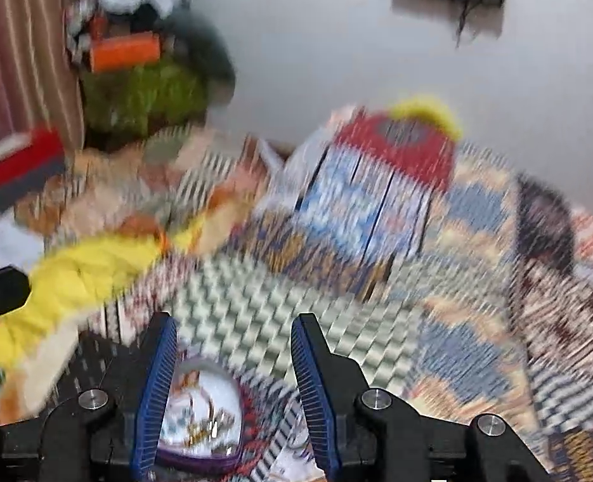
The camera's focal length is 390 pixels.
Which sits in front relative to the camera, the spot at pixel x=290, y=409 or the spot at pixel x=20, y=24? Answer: the spot at pixel x=290, y=409
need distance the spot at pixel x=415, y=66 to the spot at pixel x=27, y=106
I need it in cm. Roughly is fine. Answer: 165 cm
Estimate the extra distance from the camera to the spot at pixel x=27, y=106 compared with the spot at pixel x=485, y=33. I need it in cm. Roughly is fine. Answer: 24 cm
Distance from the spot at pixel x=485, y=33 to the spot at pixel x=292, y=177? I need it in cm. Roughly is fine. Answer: 102 cm
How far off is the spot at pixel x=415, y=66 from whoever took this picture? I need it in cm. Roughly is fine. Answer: 133 cm
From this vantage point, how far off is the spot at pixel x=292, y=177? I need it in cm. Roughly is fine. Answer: 70 cm
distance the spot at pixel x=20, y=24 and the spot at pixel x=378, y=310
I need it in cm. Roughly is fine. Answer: 181 cm
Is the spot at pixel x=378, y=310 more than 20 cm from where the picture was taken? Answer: yes
